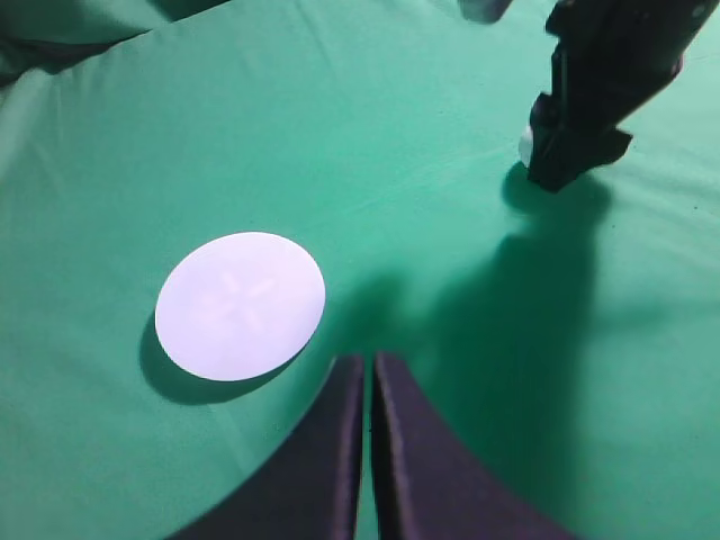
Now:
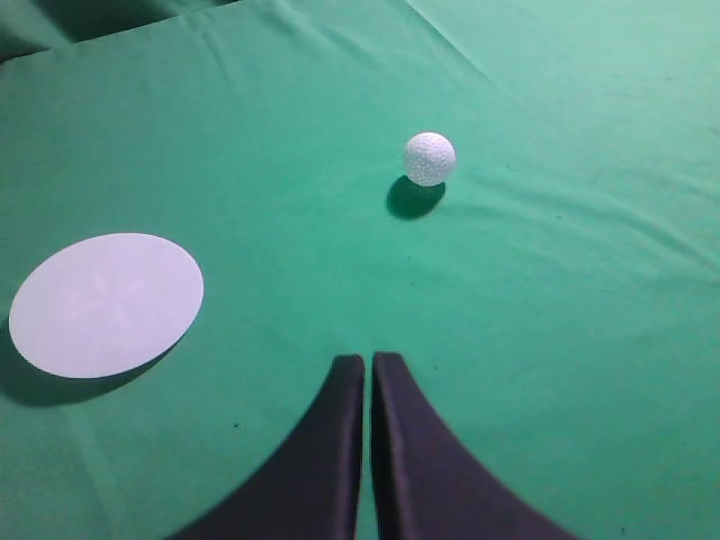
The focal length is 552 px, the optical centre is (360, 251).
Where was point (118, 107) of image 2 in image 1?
[223, 93]
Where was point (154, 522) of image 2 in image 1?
hidden
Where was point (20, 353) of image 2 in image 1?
[166, 353]
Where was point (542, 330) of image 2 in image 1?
[679, 339]
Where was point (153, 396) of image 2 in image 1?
[289, 398]
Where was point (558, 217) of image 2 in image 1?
[695, 209]
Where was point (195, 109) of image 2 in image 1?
[297, 92]
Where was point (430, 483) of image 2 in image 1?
on the gripper
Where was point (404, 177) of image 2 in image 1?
[519, 164]
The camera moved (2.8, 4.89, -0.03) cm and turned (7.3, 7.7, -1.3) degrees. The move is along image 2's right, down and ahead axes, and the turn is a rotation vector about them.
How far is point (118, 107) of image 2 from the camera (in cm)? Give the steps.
Match in image 1: (223, 93)
Lens distortion: small
Without the rotation = (223, 93) rotated by (-7.3, -7.7, 1.3) degrees = (149, 158)
Shift in y = 158 - 107 = 51 px
Pixels from centre = 158 - 251 = -93 px
Depth = (focal length · move down - pixels from centre · move ahead) / shift = (552 · 4.89 - (-93) · (-0.03)) / 51 = (2699.28 - 2.79) / 51 = 2696.49 / 51 = 52.9 cm
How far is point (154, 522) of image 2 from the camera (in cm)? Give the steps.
Match in image 1: hidden, so can't triangulate
Depth ≈ 27.5 cm
